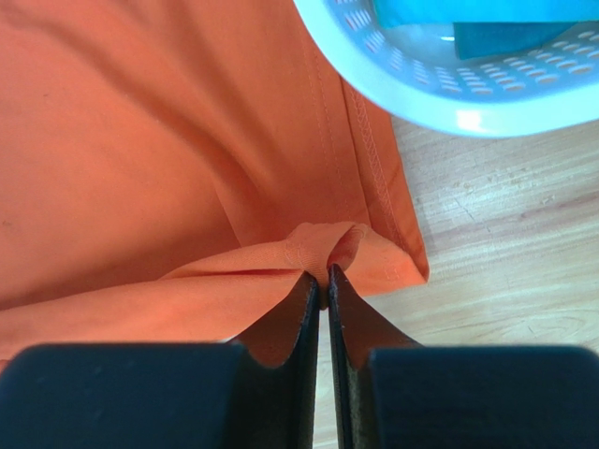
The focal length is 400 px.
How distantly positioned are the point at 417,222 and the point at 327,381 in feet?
0.448

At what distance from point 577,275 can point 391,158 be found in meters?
0.133

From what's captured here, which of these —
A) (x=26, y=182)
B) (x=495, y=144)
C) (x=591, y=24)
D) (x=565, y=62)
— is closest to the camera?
(x=565, y=62)

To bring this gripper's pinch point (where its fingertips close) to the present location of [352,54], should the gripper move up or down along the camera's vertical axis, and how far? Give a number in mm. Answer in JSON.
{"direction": "up", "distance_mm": 72}

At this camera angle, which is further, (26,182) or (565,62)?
(26,182)

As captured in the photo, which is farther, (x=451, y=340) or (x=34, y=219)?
(x=34, y=219)

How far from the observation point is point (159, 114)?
249 millimetres

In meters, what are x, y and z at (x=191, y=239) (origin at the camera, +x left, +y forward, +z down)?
(0.071, 0.274, 0.010)

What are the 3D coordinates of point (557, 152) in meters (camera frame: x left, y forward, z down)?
(-0.141, 0.209, -0.039)

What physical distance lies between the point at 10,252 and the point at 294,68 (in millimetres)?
249

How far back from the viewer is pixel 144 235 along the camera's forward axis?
0.280m

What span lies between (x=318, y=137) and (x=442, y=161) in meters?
0.072

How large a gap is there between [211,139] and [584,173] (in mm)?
214

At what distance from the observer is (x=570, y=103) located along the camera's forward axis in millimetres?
123

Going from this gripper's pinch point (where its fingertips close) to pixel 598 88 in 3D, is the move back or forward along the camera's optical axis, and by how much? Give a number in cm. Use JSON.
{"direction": "back", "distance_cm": 2.9}

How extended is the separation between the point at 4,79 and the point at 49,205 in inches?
3.24

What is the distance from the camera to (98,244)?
29.0 cm

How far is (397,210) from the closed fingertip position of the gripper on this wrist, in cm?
10.0

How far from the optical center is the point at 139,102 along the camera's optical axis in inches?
9.81

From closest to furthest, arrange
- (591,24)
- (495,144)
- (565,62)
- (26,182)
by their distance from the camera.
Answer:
(565,62), (591,24), (495,144), (26,182)

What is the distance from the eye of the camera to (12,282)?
31.8cm

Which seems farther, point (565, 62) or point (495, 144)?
point (495, 144)

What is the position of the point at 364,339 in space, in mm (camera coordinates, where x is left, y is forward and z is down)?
(-13, 79, 23)

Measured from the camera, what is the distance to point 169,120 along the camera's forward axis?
249 mm

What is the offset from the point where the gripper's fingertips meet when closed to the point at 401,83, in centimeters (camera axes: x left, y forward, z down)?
(-2.4, -1.8, -6.3)

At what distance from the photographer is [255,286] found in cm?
23.7

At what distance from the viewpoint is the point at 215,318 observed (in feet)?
0.865
